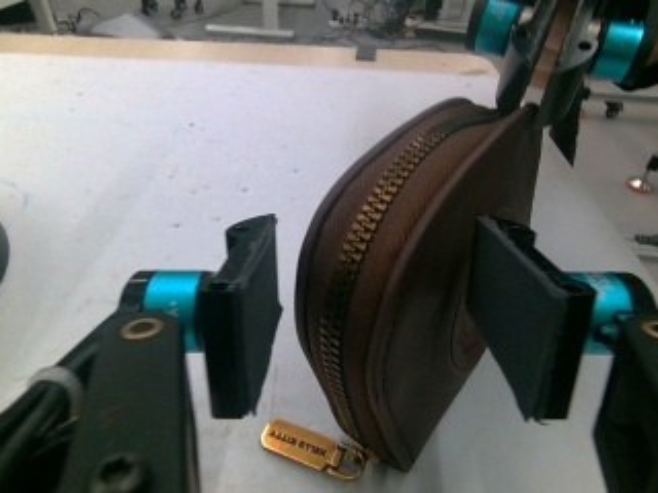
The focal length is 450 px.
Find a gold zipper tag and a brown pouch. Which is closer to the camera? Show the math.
Gold zipper tag: pixel (295, 442), depth ≈ 13.7 cm
Brown pouch: pixel (391, 339), depth ≈ 8.7 cm
Comparison: 8.7 < 13.7
Closer to the camera: brown pouch
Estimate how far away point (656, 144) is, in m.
1.606
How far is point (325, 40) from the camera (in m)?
2.444
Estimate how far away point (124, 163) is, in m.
0.257
